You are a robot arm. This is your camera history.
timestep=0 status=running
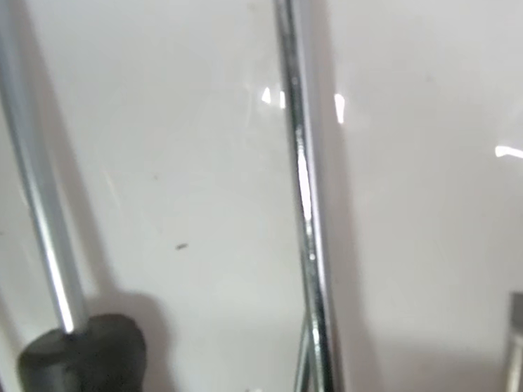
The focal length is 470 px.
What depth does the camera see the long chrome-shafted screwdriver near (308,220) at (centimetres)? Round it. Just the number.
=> 8
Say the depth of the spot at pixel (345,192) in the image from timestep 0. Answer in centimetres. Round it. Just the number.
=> 9
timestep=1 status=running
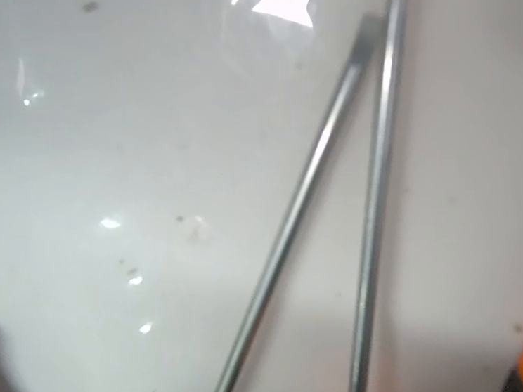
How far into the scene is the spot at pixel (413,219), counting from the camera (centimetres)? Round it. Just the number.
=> 7
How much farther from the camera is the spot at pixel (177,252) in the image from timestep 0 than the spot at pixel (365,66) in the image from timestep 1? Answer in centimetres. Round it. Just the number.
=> 3
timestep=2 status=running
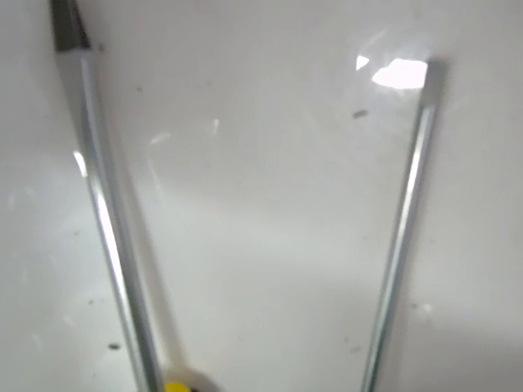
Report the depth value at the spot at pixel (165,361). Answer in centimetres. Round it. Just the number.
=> 10
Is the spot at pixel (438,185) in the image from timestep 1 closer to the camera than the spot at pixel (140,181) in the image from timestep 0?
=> Yep.
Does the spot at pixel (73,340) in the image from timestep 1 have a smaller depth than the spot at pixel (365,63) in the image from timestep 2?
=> Nope.
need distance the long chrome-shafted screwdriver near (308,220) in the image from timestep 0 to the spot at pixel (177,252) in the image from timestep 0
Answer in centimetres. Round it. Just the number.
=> 3
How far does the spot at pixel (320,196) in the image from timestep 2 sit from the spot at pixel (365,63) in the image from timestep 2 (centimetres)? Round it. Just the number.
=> 2
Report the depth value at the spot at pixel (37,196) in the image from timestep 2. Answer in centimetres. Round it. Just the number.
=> 9
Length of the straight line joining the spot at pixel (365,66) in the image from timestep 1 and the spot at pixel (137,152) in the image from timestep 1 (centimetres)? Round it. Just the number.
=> 4
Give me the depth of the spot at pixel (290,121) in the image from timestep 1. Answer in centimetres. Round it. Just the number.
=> 7
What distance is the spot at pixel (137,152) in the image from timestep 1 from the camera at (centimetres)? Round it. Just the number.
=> 8
